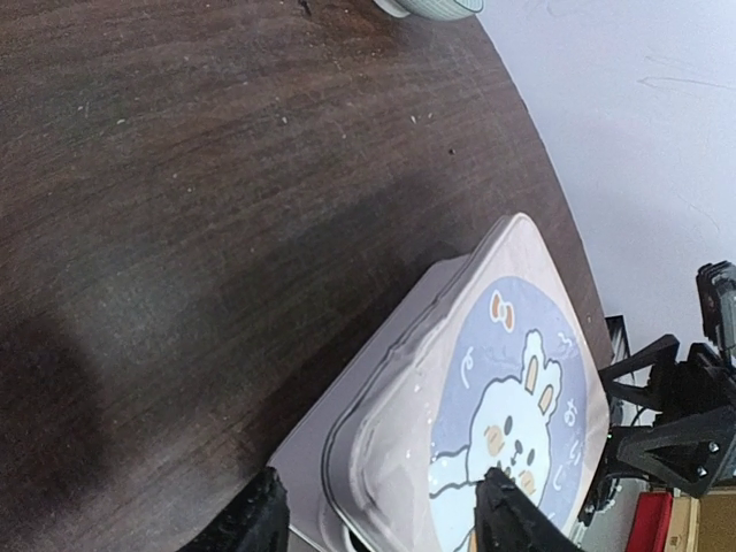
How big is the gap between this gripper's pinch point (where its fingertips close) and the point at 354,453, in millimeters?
12

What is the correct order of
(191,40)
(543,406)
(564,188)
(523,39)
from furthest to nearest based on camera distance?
1. (564,188)
2. (523,39)
3. (543,406)
4. (191,40)

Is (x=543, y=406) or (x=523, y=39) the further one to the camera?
(x=523, y=39)

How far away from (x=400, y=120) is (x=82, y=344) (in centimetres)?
22.2

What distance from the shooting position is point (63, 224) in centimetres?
10.6

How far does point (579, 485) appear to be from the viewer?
0.21 metres

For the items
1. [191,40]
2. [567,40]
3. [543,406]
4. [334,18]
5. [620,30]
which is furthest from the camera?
[567,40]

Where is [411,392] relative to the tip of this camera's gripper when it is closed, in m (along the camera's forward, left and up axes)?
(0.023, -0.009, 0.021)

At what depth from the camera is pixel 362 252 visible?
0.20 meters

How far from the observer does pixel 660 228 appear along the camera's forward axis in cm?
43.4

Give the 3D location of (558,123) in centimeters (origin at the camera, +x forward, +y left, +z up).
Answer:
(46.0, -24.7, 22.4)

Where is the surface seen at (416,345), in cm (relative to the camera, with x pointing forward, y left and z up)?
(12.3, -1.3, -1.9)

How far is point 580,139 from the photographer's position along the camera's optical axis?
0.45 m

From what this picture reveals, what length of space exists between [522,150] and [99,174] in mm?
379

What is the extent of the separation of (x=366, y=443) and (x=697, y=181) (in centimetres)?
53.2

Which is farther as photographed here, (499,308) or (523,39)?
(523,39)

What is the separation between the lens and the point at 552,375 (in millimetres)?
201

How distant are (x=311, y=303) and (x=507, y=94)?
35.3 centimetres

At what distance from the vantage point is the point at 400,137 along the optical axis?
0.24 metres

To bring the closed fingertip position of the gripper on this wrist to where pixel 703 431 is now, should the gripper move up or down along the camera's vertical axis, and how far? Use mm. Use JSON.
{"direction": "down", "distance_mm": 33}

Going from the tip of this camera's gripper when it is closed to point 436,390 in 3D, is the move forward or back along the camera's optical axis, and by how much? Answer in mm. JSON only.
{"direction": "forward", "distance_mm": 33}

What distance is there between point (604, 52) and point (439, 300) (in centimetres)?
46.2

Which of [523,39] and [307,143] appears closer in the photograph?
[307,143]

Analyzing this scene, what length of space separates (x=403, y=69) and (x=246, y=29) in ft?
0.41

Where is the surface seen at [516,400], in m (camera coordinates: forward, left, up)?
(0.172, -0.066, -0.054)

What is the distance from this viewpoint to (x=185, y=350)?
5.21 inches

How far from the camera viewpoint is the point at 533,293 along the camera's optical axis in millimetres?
196
